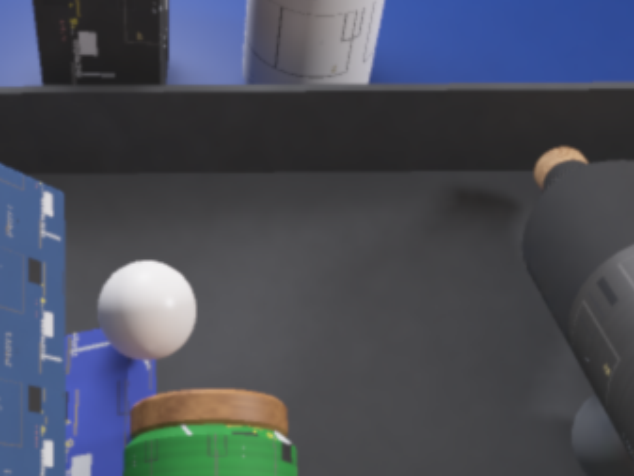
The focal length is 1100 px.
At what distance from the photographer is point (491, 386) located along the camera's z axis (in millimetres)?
620

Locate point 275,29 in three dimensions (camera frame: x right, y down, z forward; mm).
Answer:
(-26, -129, 680)

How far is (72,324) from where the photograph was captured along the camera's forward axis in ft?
2.01

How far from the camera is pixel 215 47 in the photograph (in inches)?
30.33

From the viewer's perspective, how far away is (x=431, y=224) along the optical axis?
687mm

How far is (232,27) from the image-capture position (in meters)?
0.79

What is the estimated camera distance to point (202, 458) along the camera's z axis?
44.6cm

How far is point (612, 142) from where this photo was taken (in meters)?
0.71

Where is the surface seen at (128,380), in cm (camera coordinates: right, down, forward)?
(-9.3, 7.1, 54.0)

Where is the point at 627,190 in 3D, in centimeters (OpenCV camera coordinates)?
(14.9, -2.3, 56.1)

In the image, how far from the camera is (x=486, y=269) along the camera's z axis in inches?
26.37

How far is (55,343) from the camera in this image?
0.44 metres
